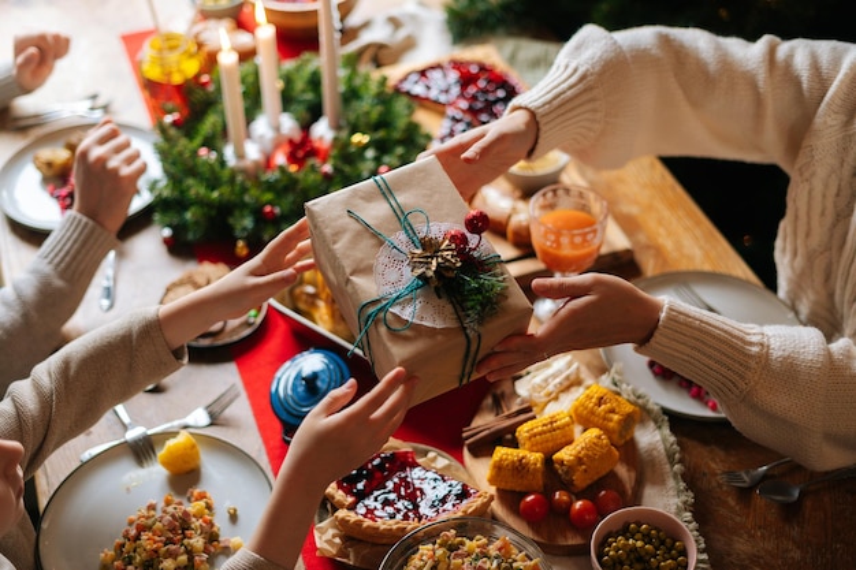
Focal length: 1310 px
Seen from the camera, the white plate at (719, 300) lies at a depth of 1.70 meters.
